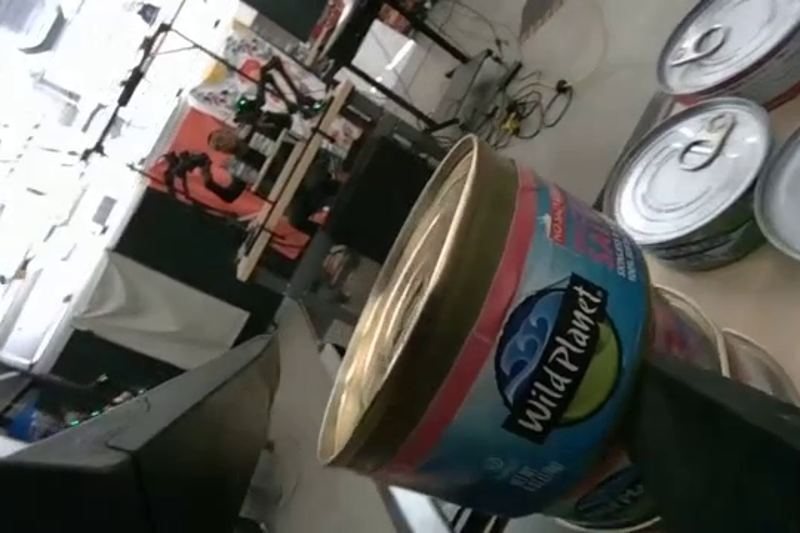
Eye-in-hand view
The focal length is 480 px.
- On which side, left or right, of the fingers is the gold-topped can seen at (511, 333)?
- Pretty sure it's right.
